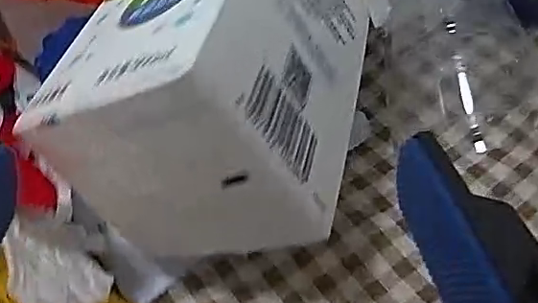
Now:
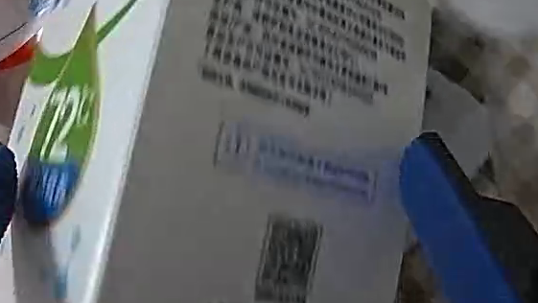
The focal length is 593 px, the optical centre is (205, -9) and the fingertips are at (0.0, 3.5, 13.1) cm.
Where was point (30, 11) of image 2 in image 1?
out of view
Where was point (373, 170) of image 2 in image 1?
[335, 77]
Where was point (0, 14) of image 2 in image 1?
out of view
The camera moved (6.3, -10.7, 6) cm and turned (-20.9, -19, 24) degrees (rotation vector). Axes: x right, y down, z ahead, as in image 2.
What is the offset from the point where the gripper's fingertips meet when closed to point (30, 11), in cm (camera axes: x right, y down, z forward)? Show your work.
Same point in image 1: out of view, so can't triangulate
Estimated depth ~ 20.9 cm
Right of the camera ~ -6.4 cm
Down from the camera ~ 0.7 cm
Offset = (right, down, depth) - fingertips = (-6.4, 0.7, 20.9) - (0.0, 3.5, 13.1) = (-6.4, -2.8, 7.8) cm
Would the fingertips close on that exact spot? no
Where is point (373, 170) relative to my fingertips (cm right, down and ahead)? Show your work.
Same point in image 1: (335, 77)
Lens distortion: significant, but it mostly cancels in the depth
With the camera's turn undone = (335, 77) rotated by (20.9, 19, -24) degrees = (551, -261)
Parallax in y = -261 - 170 = -431 px
Pixels from centre = -261 - (-9) = -252 px
Depth = (focal length * move down - pixels from centre * move ahead) / parallax = (593 * (-10.7) - (-252) * 6) / (-431) = (-6345.1 - (-1512)) / (-431) = -4833.1 / (-431) = 11.2 cm
Right of the camera ~ 3.4 cm
Down from the camera ~ 3.6 cm
Offset = (right, down, depth) - fingertips = (3.4, 3.6, 11.2) - (0.0, 3.5, 13.1) = (3.4, 0.1, -1.9) cm
Would the fingertips close on that exact spot? maybe
